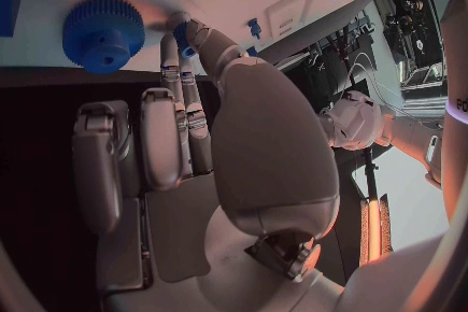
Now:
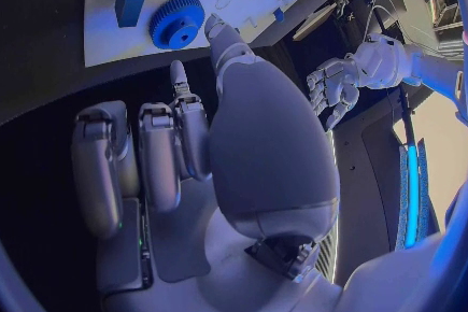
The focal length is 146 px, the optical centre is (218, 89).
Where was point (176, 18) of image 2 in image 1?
[96, 31]
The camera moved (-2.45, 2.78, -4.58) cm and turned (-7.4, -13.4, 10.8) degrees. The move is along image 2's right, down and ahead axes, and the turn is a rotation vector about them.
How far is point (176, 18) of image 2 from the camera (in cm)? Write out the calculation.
Match in image 1: (96, 31)
Lens distortion: too large to triangulate
Depth ≈ 12.9 cm
